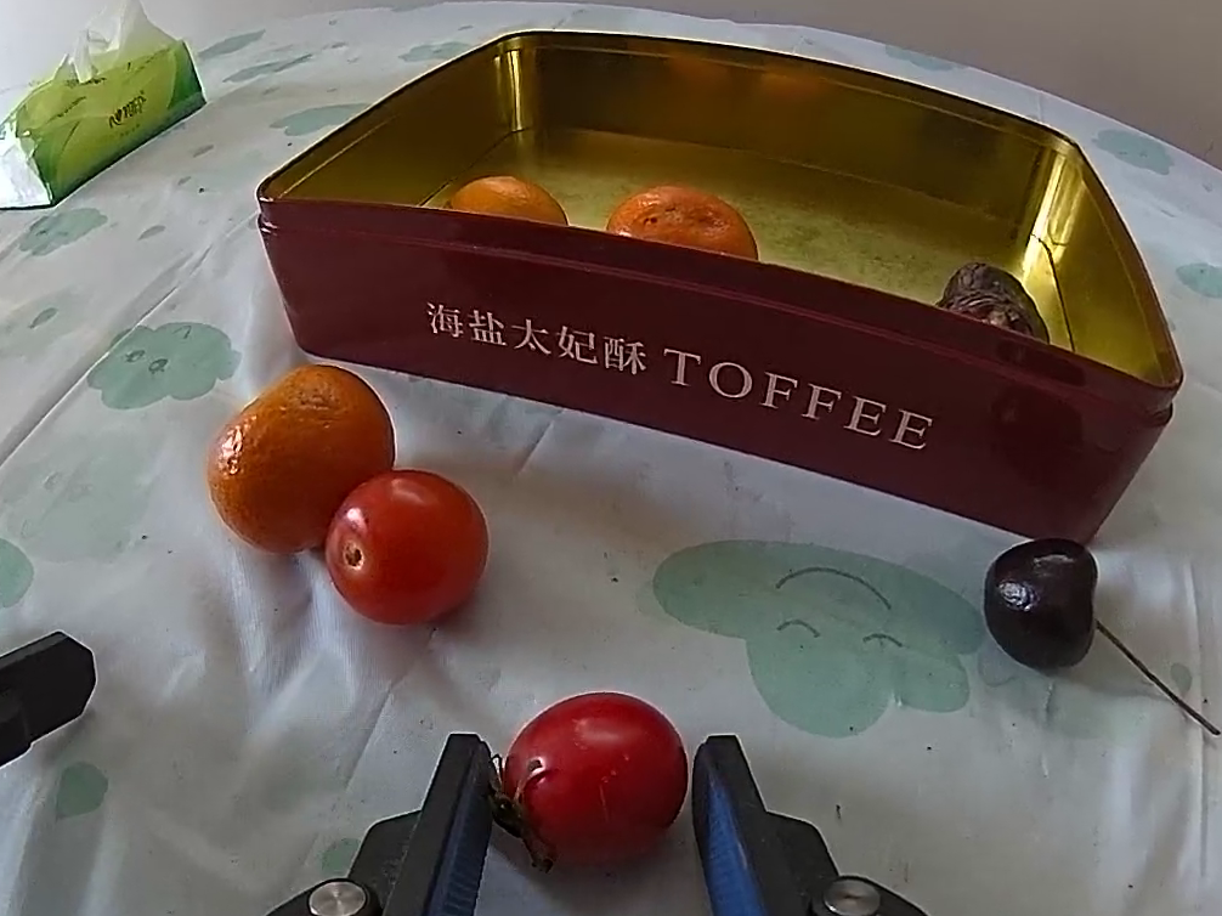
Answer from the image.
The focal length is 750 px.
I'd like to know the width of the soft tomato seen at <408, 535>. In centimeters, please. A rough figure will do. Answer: approximately 3 cm
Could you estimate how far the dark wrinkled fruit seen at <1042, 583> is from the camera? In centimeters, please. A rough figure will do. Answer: approximately 13 cm
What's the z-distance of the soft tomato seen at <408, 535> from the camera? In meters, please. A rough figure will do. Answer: approximately 0.13 m
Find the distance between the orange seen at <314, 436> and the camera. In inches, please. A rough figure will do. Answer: approximately 6 in
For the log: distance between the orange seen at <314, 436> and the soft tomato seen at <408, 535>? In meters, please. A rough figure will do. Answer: approximately 0.03 m
